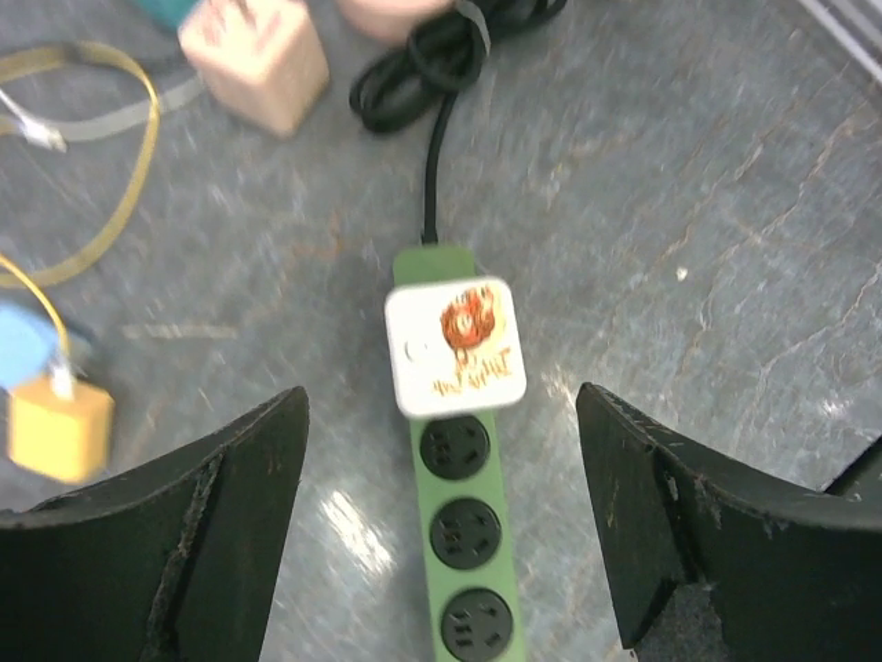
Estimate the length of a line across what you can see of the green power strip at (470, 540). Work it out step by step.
Physical size ≈ 4.5 cm
Edges: (424, 546), (510, 535)
Size in pixels = √((510 - 424)² + (546 - 535)²) = 87 px
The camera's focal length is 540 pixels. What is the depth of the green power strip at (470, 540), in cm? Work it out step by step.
Distance from the camera = focal length · physical size / size in pixels = 540 · 4.5 / 87 = 27.9 cm
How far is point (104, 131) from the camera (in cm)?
34.0
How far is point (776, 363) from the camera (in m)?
0.33
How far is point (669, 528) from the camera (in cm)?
8.9
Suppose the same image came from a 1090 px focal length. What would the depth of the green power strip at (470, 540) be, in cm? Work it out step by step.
Distance from the camera = focal length · physical size / size in pixels = 1090 · 4.5 / 87 = 56.4 cm
